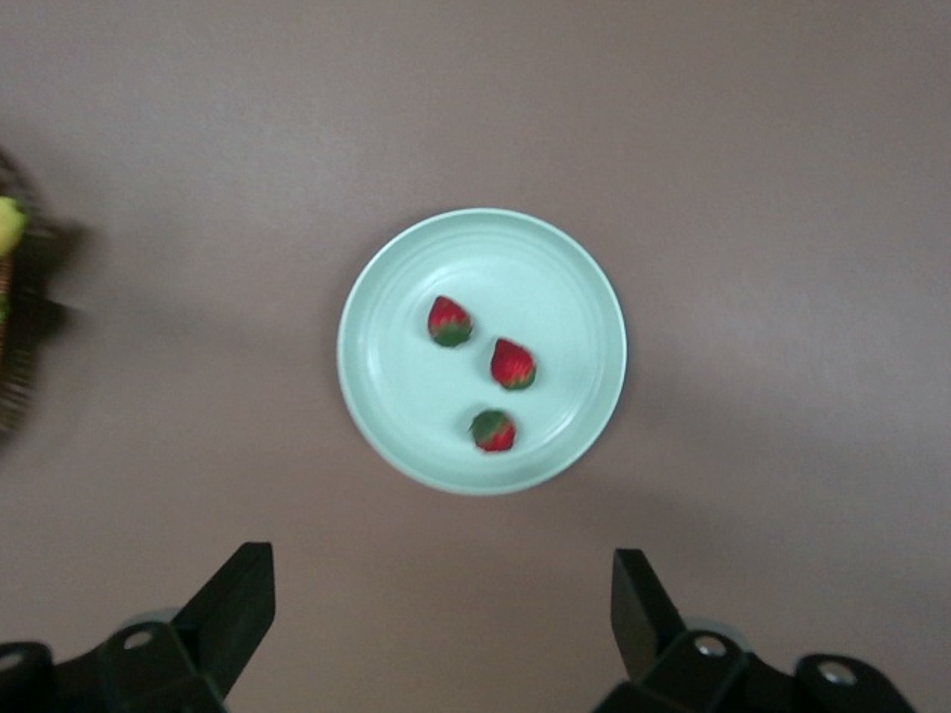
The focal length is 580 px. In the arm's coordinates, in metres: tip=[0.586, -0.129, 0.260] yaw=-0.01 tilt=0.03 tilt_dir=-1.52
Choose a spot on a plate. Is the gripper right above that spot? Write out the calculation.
Plate: pixel (572, 290)
Where the gripper would land: (466, 406)
Gap right in the picture ≈ 0.077 m
Gap up in the picture ≈ 0.082 m
Picture right, in the arm's axes = (cos(yaw), sin(yaw)) = (cos(-0.01), sin(-0.01)) = (1.000, -0.010)
Picture up, in the arm's axes = (-sin(yaw), cos(yaw)) = (0.010, 1.000)
Move = gap right · picture right + gap up · picture up = 0.077 · (1.000, -0.010) + 0.082 · (0.010, 1.000) = (0.078, 0.081) m
Target = tip + move = (0.586, -0.129) + (0.078, 0.081) = (0.664, -0.048) m
Length of the move = √(0.078² + 0.081²) = 0.112 m
Lined up (within 0.02 m)? 0.112 ≥ 0.02, so no
